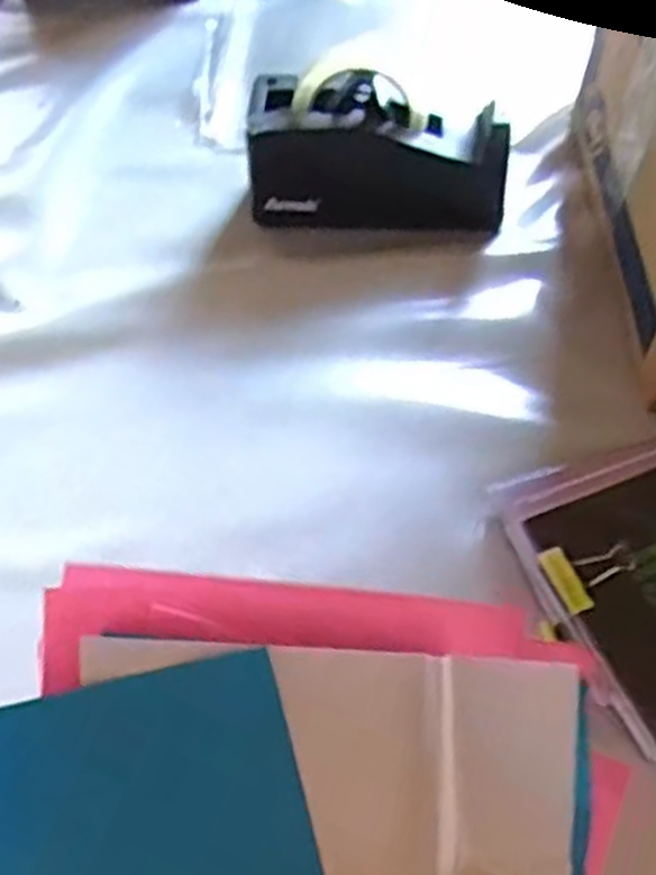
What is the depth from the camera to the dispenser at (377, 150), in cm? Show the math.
Edges: (246, 145), (509, 154)
Real size across the view ≈ 20.4 cm
Size in pixels = sqrt((509 - 246)^2 + (154 - 145)^2) = 263 px
Focal length ≈ 890 px
Depth = focal length * real size / size in pixels = 890 * 20.4 / 263 = 69.0 cm
